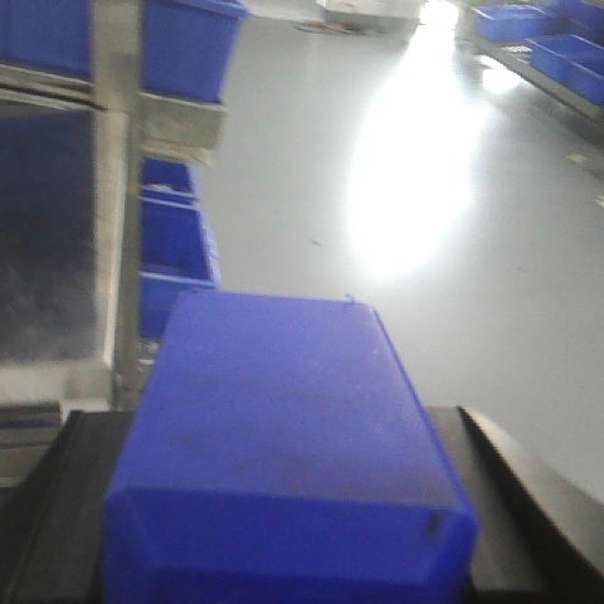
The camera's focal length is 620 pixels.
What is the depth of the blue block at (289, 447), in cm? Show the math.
Actual size ≈ 3.9 cm
Edge pixels: (123, 447), (441, 447)
Size in pixels = 441 - 123 = 318 px
Depth = focal length * actual size / size in pixels = 620 * 3.9 / 318 = 7.6 cm
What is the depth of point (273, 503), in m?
0.068
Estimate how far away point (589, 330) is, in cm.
196.9
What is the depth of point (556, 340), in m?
1.907
